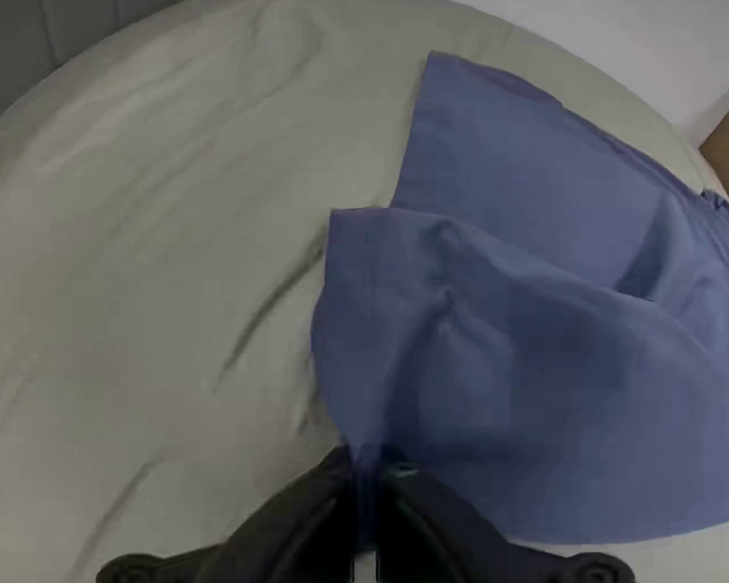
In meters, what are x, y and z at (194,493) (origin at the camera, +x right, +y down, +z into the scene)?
(-0.054, 0.062, 0.078)

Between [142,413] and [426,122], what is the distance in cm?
22.1

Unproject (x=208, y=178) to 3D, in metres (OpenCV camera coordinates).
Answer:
(-0.077, -0.057, 0.142)

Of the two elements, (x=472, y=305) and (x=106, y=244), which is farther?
(x=472, y=305)

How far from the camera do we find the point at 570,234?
0.19 meters

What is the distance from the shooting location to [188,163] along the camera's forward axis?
146mm

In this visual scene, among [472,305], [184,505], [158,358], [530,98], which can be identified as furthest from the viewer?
[530,98]

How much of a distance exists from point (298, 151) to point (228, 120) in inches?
2.26

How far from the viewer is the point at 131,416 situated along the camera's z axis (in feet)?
0.28

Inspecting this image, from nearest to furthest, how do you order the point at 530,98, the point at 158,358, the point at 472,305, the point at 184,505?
the point at 184,505
the point at 158,358
the point at 472,305
the point at 530,98

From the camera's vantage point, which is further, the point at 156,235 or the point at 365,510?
the point at 156,235

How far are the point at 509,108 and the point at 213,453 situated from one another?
1.017ft

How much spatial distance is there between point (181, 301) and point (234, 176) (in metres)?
0.07

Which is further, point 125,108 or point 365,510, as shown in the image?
point 125,108

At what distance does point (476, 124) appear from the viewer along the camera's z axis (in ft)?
0.69

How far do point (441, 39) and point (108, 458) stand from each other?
0.47 m

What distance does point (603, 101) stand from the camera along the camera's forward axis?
1.185ft

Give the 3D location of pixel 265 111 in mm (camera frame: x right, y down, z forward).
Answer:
(-61, -113, 176)

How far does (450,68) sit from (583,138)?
14.7 cm

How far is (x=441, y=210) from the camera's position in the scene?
170mm

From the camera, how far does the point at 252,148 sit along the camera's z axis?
6.16 inches

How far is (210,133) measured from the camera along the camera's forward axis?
0.16 m

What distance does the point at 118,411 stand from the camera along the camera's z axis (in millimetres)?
86
